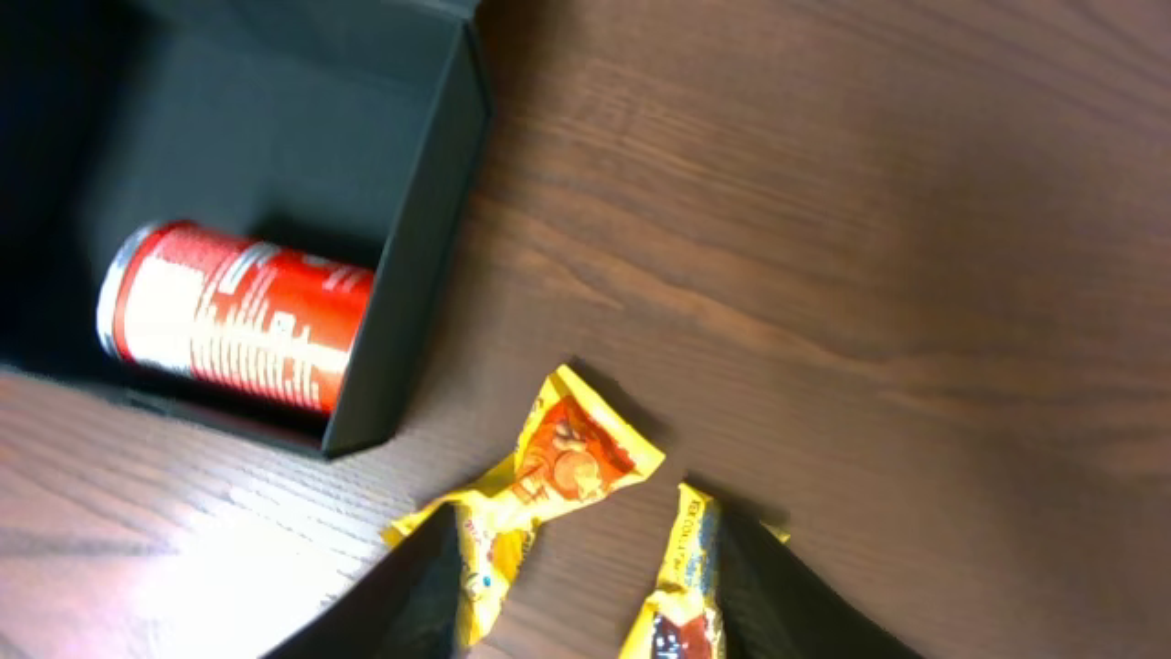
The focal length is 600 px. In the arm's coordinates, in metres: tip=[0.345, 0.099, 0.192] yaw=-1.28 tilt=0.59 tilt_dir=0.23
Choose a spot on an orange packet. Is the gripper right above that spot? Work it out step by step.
Orange packet: pixel (557, 456)
Going straight down, the gripper lands at: (563, 467)
Gap right in the image ≈ -0.003 m
Gap up in the image ≈ 0.005 m
Image right, in the arm's axes = (cos(yaw), sin(yaw)) = (cos(-1.28), sin(-1.28)) = (0.287, -0.958)
Image up, in the arm's axes = (-sin(yaw), cos(yaw)) = (0.958, 0.287)
Move = gap right · image right + gap up · image up = -0.003 · (0.287, -0.958) + 0.005 · (0.958, 0.287) = (0.004, 0.004) m
Goal = tip + move = (0.345, 0.099) + (0.004, 0.004) = (0.349, 0.103) m
Length of the move = √(0.004² + 0.004²) = 0.006 m
Lined up (within 0.02 m)? 0.006 < 0.02, so yes
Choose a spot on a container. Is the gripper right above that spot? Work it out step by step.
Container: pixel (430, 238)
Going straight down, the gripper lands at: (563, 467)
Gap right in the image ≈ -0.062 m
Gap up in the image ≈ 0.101 m
Image right, in the arm's axes = (cos(yaw), sin(yaw)) = (cos(-1.28), sin(-1.28)) = (0.287, -0.958)
Image up, in the arm's axes = (-sin(yaw), cos(yaw)) = (0.958, 0.287)
Move = gap right · image right + gap up · image up = -0.062 · (0.287, -0.958) + 0.101 · (0.958, 0.287) = (0.079, 0.088) m
Goal = tip + move = (0.345, 0.099) + (0.079, 0.088) = (0.424, 0.187) m
Length of the move = √(0.079² + 0.088²) = 0.118 m
Lined up (within 0.02 m)? 0.118 ≥ 0.02, so no
